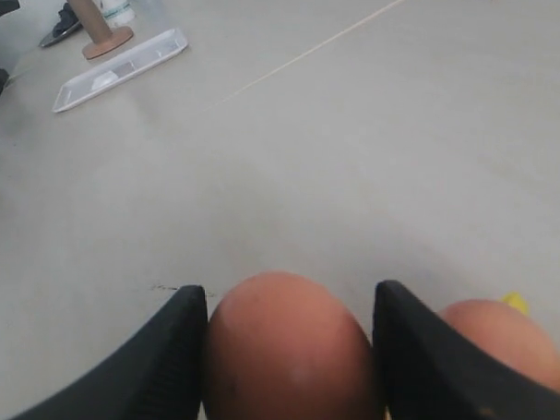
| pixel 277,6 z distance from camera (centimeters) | 77 |
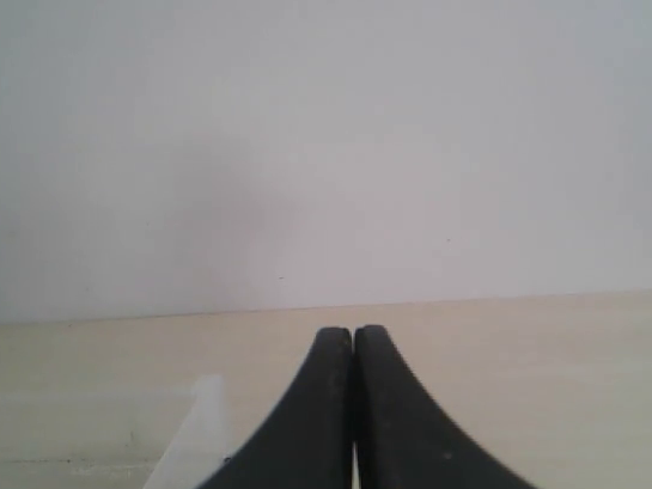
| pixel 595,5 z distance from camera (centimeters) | 59 |
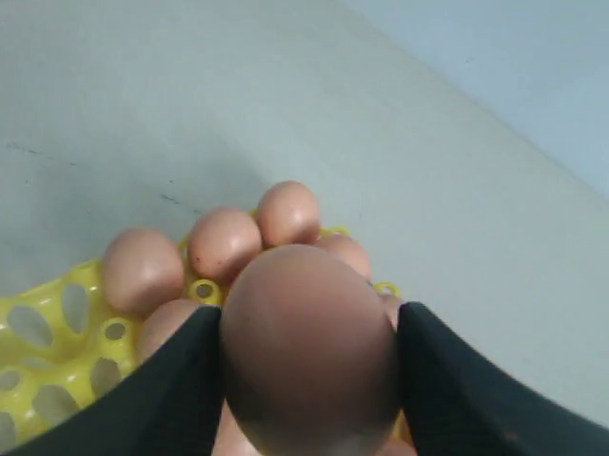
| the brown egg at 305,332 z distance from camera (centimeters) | 10 |
